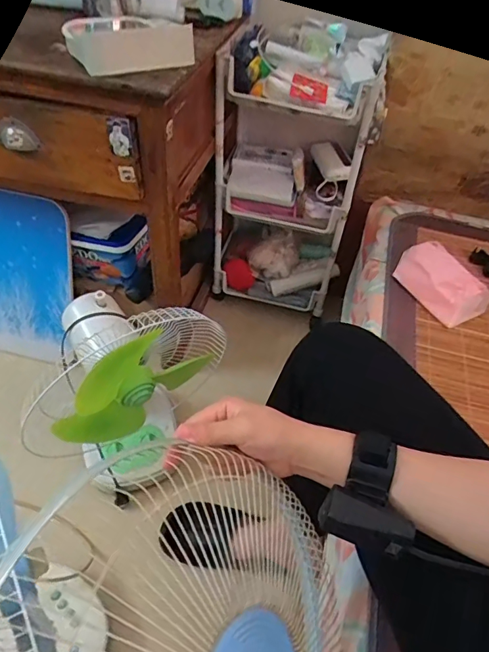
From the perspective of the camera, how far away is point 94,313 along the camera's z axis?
2.335ft

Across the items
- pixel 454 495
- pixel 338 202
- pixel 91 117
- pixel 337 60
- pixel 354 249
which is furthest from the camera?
pixel 354 249

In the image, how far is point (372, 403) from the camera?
49.6 cm

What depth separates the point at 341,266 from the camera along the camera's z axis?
1105 millimetres

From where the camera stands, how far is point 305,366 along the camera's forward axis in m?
0.522

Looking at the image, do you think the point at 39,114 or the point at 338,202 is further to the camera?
the point at 338,202

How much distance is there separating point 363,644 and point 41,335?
860 mm

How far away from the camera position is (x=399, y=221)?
1008 millimetres

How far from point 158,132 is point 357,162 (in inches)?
16.32

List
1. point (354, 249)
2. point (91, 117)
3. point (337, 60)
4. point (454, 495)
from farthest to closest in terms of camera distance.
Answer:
point (354, 249), point (337, 60), point (91, 117), point (454, 495)

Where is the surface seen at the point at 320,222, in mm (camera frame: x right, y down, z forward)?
(167, -227, 987)

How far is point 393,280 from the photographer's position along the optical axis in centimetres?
82.2

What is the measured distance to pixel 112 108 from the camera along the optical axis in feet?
2.028

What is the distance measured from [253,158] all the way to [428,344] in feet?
1.885

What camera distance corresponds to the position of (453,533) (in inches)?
14.18

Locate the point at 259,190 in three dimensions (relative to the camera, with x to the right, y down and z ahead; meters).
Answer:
(0.034, -0.311, 1.035)

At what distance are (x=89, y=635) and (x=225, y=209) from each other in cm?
81.9

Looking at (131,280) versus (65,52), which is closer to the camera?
(65,52)

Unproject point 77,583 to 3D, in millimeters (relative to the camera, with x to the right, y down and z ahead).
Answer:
(-270, 418, 735)

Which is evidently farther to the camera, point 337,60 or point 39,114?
point 337,60

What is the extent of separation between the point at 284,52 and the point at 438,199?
1.625 ft

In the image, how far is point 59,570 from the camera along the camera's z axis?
2.431 ft

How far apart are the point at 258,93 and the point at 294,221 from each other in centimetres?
28.5
